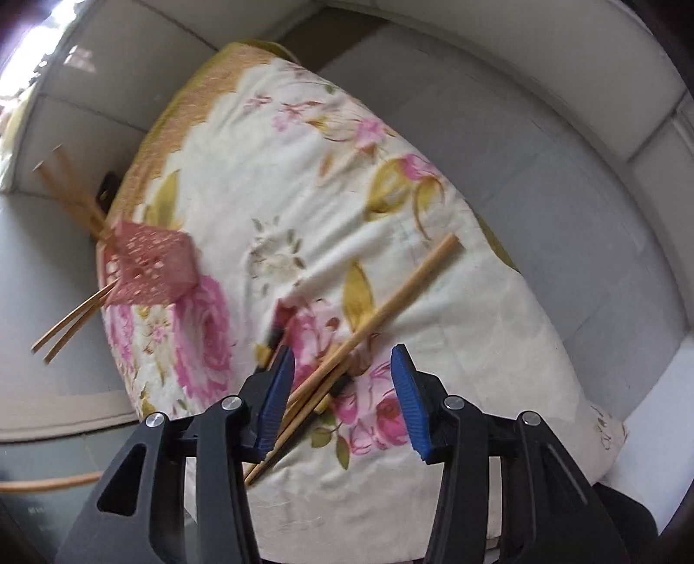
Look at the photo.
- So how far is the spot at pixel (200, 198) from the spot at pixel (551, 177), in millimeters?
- 589 mm
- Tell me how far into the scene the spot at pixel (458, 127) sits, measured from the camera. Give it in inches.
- 17.6 in
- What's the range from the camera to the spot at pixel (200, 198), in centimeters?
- 27.3 cm
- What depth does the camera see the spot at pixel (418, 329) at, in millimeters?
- 165 mm
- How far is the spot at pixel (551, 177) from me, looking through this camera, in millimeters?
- 367 mm
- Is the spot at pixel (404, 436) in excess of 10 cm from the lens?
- yes
